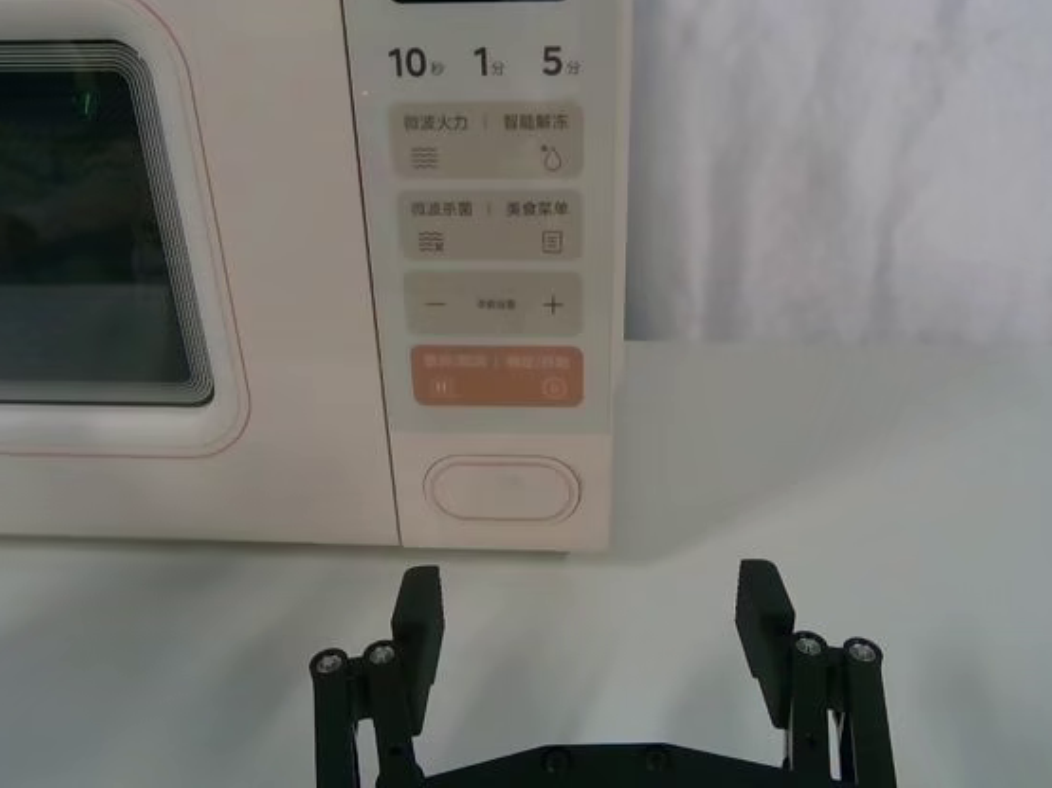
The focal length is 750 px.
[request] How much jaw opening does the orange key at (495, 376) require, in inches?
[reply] about 0.9 inches
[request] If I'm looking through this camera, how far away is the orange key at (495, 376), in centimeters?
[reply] about 25.7 centimeters
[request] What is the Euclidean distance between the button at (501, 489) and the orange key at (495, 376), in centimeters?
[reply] about 4.7 centimeters
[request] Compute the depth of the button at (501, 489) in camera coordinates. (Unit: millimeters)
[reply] about 276 millimeters
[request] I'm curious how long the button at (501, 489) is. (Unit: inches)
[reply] about 2.3 inches
